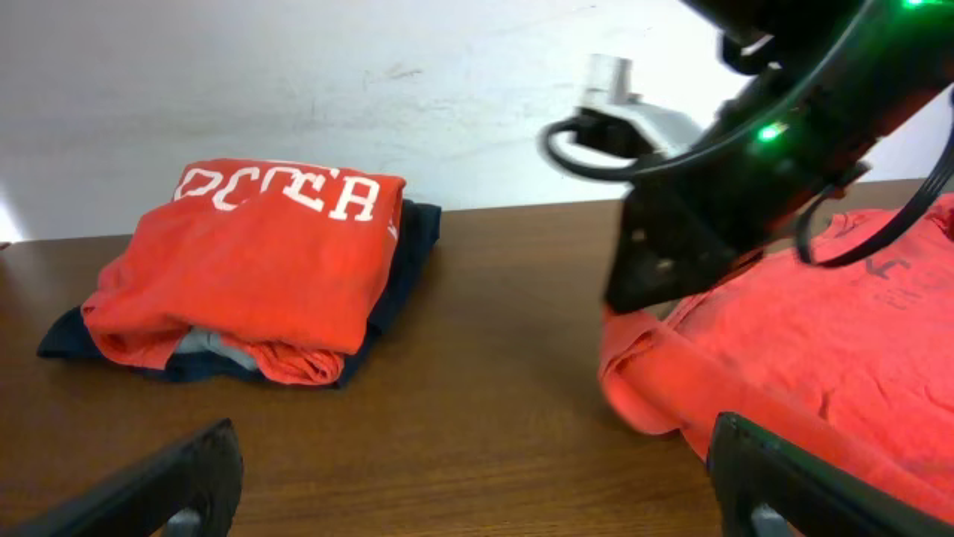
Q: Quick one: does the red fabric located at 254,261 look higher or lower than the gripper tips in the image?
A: higher
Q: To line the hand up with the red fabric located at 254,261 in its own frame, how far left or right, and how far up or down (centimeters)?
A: left by 16 centimeters, then down by 7 centimeters
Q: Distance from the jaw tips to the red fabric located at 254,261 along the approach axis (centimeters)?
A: 24 centimeters
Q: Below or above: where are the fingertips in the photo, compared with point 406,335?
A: below
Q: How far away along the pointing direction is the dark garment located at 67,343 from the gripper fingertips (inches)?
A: 10 inches
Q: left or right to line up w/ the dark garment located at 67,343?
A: left
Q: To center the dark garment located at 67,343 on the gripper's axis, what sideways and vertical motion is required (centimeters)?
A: left by 33 centimeters, then down by 15 centimeters
